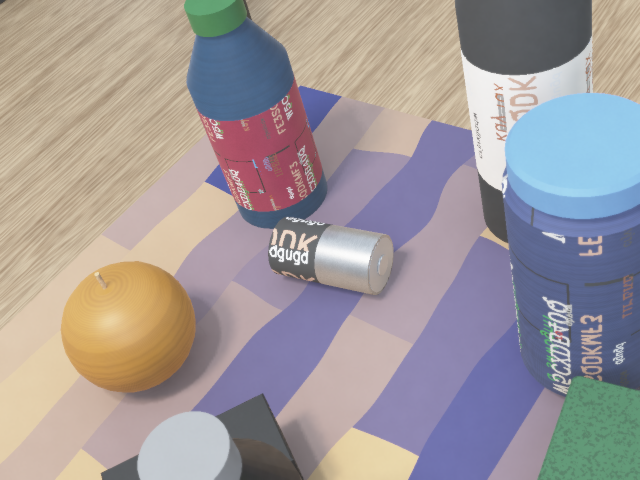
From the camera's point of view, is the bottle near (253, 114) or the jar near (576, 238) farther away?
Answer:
the bottle
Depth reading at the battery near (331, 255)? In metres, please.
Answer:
around 0.456 m
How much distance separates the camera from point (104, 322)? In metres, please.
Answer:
around 0.419 m
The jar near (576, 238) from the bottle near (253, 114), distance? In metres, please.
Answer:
around 0.207 m
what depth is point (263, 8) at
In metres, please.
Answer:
around 1.946 m
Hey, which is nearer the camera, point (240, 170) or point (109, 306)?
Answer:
point (109, 306)
